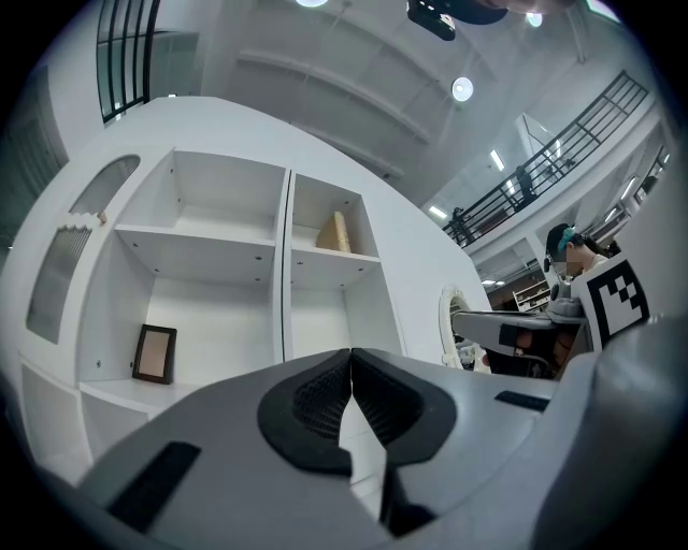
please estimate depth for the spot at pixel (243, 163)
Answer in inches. 16.1
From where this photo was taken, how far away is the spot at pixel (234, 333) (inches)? 15.8
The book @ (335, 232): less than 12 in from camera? No
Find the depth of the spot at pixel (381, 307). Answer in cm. 45.0
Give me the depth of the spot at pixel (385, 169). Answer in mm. 4292
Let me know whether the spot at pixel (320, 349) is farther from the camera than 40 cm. Yes
